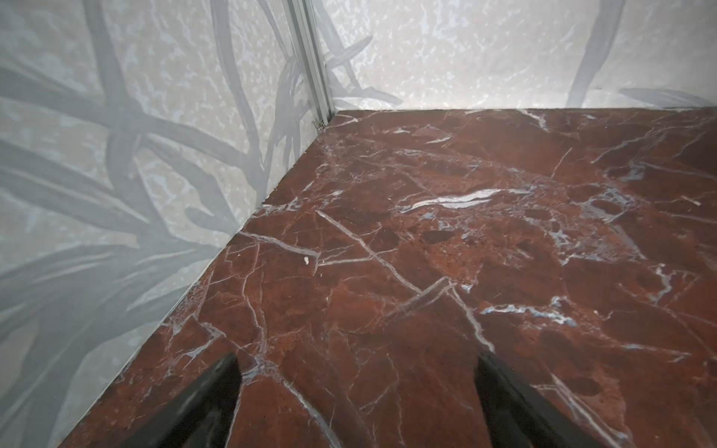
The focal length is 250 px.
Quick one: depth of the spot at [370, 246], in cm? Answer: ~23.2 centimeters.
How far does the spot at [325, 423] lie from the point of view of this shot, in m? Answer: ~0.150 meters.
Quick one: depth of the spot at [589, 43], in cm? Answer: ~30.8 centimeters.
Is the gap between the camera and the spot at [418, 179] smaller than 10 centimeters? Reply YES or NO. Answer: NO.
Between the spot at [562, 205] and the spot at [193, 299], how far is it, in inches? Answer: ~13.5 inches.
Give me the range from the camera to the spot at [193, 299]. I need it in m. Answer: ~0.228 meters.
